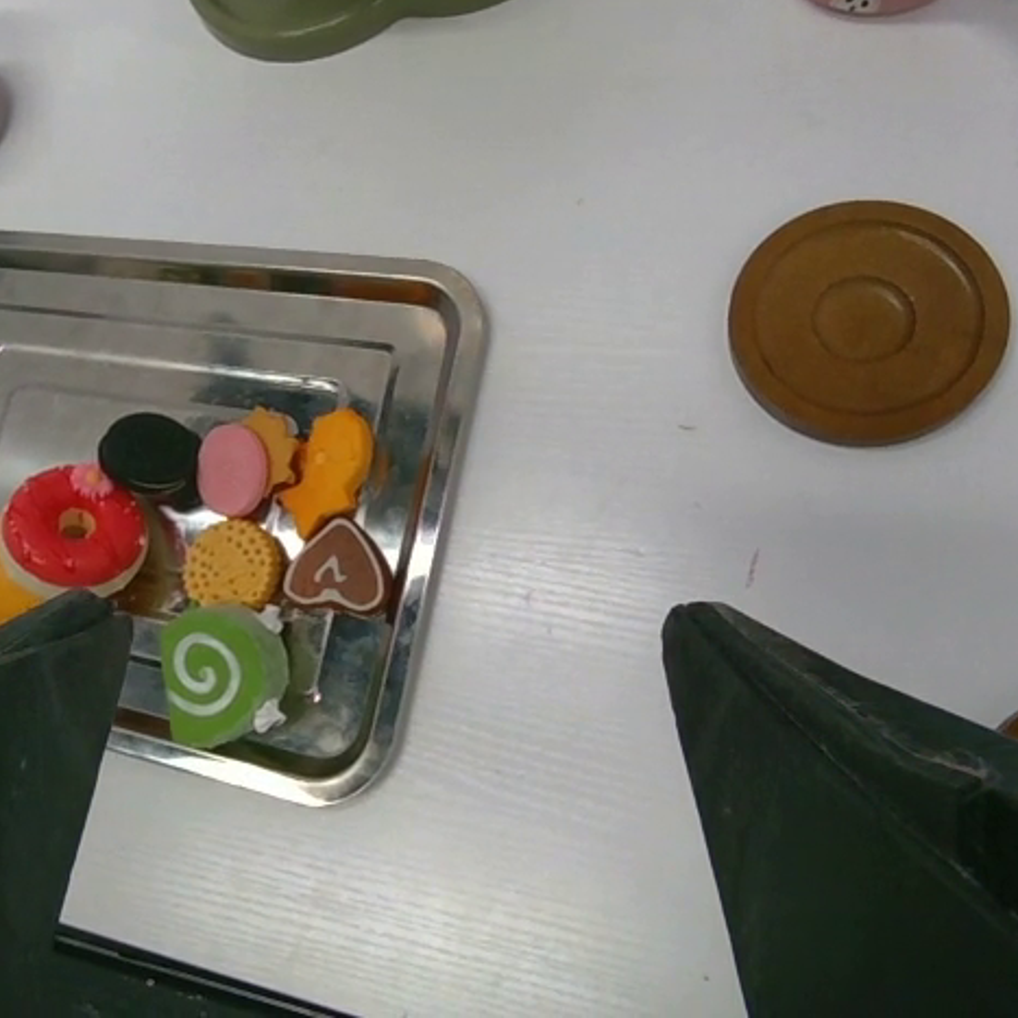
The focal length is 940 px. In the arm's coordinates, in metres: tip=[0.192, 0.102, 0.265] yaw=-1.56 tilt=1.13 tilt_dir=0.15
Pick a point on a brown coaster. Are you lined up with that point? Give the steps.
Brown coaster: at (866, 308)
Going straight down, the gripper lands at: (575, 677)
Offset right in the picture ≈ 0.128 m
Offset up in the picture ≈ 0.154 m
Picture right, in the arm's axes = (cos(yaw), sin(yaw)) = (cos(-1.56), sin(-1.56)) = (0.011, -1.000)
Picture up, in the arm's axes = (-sin(yaw), cos(yaw)) = (1.000, 0.011)
Move = offset right · picture right + offset up · picture up = 0.128 · (0.011, -1.000) + 0.154 · (1.000, 0.011) = (0.155, -0.126) m
Goal = tip + move = (0.192, 0.102) + (0.155, -0.126) = (0.347, -0.024) m
Distance to move = √(0.155² + (-0.126)²) = 0.200 m
Lined up (within 0.02 m)? 0.200 ≥ 0.02, so no
